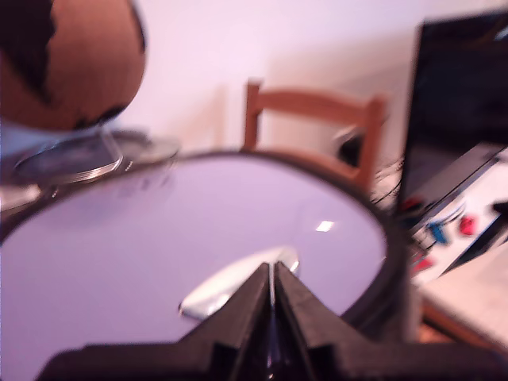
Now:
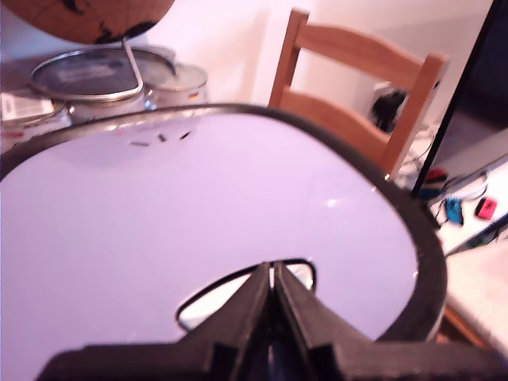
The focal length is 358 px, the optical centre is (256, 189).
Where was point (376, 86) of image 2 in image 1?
[339, 134]
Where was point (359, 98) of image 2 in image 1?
[325, 147]
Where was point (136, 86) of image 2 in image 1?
[116, 159]
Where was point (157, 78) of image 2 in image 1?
[134, 152]
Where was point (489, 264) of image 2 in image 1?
[484, 275]
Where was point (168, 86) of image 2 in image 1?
[146, 156]
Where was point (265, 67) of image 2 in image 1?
[233, 131]
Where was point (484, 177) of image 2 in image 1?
[459, 197]
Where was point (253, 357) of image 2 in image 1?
on the gripper
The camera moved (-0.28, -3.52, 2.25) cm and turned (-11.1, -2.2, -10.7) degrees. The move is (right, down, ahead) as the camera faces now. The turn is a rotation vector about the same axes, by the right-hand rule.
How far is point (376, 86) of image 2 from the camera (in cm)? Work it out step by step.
Match in image 1: (339, 134)
Lens distortion: small
With the camera's turn undone = (339, 134) rotated by (11.1, 2.2, 10.7) degrees = (374, 78)
Shift in y = 78 − 86 = -8 px, too small to triangulate
Estimated depth ≈ 111.1 cm
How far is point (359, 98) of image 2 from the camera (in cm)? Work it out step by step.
Match in image 1: (325, 147)
Lens distortion: small
With the camera's turn undone = (325, 147) rotated by (11.1, 2.2, 10.7) degrees = (356, 90)
Shift in y = 90 − 98 = -8 px, too small to triangulate
Estimated depth ≈ 110.2 cm
